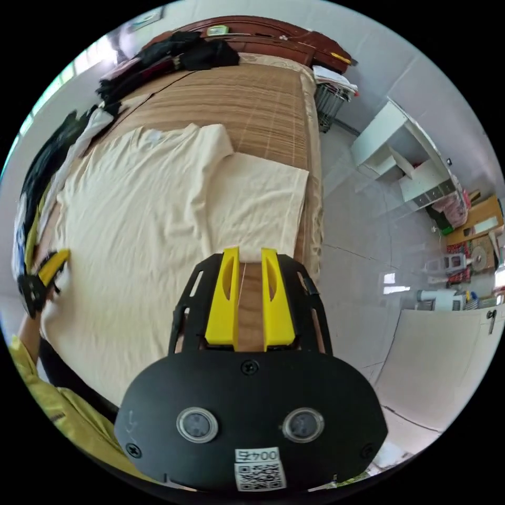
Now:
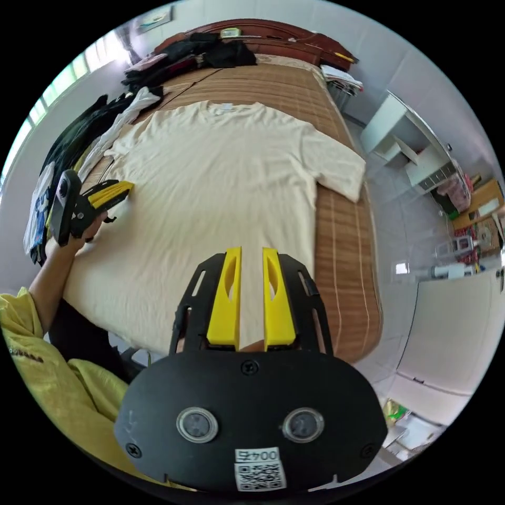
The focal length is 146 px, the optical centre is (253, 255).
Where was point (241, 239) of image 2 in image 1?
[136, 334]
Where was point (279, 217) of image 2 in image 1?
[168, 316]
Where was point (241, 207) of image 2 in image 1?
[135, 300]
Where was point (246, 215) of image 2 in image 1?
[140, 310]
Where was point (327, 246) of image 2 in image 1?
hidden
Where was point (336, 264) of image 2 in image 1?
hidden
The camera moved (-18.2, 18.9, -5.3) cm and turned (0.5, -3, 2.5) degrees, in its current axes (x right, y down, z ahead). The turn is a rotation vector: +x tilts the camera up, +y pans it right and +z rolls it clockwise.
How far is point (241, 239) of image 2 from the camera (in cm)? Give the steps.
Match in image 1: (136, 334)
Lens distortion: too large to triangulate
Depth by eye ≈ 26.1 cm
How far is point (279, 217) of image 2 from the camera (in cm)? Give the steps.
Match in image 1: (168, 316)
Lens distortion: too large to triangulate
Depth by eye ≈ 27.6 cm
